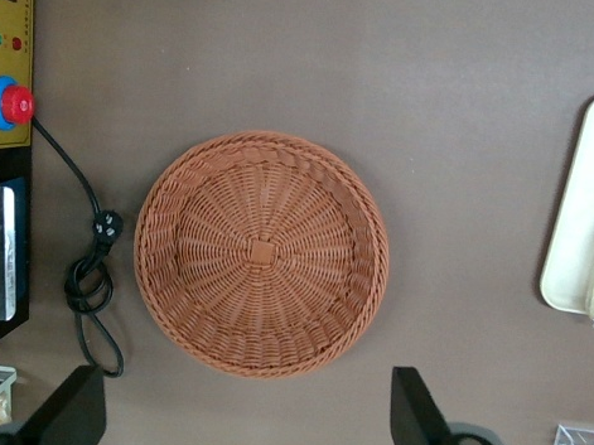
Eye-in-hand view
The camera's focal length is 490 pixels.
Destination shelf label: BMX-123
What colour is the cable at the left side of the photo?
The cable is black.
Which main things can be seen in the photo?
Woven basket, coiled cable, push button on a yellow panel, white tray, gripper fingers
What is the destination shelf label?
The destination shelf label is BMX-123.
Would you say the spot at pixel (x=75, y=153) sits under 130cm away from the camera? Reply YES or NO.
YES
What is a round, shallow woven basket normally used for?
Holding or serving items such as bread or fruit
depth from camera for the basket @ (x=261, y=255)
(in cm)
That's 60.1cm.
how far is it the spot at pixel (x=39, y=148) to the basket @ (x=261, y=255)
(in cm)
The distance is about 30.7cm.
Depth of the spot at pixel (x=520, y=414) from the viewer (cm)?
I'd estimate 64.5cm.
